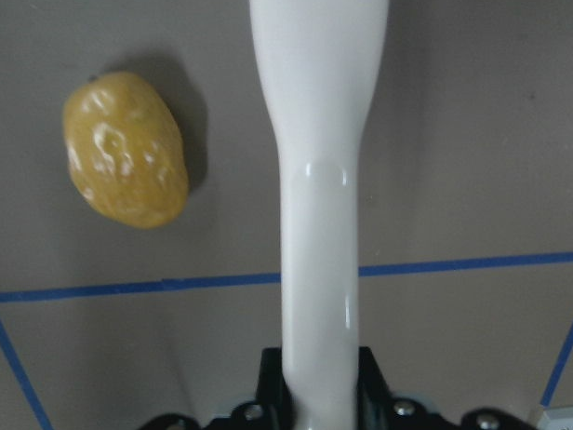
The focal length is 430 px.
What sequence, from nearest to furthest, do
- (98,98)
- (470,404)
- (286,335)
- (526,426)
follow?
(526,426)
(286,335)
(98,98)
(470,404)

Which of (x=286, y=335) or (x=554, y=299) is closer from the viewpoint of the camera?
(x=286, y=335)

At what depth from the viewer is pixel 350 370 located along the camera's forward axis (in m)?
0.133

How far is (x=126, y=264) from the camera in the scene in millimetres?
317

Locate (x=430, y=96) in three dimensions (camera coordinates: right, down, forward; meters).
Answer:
(0.089, -0.074, 0.270)

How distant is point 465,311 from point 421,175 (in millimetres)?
137

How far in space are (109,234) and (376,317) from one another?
21.8 cm

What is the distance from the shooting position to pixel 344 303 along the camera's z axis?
13.2 cm

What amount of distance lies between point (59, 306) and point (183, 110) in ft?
0.616

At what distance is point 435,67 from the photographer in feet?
0.859

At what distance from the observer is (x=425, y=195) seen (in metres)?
0.304

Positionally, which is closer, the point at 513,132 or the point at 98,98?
the point at 98,98

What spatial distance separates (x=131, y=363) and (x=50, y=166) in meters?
0.182

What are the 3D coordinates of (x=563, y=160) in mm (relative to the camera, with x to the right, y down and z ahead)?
(190, -37, 297)

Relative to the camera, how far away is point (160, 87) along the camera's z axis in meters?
0.258

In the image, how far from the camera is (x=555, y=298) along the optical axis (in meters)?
0.359

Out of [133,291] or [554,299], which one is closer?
[133,291]

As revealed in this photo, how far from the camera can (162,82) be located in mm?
257

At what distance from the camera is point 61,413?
392mm

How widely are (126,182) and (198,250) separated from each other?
0.100 metres

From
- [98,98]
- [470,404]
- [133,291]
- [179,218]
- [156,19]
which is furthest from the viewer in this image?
[470,404]

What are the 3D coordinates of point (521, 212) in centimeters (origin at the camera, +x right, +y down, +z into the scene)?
(17.1, -0.2, 31.6)

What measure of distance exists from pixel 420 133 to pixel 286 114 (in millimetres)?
175
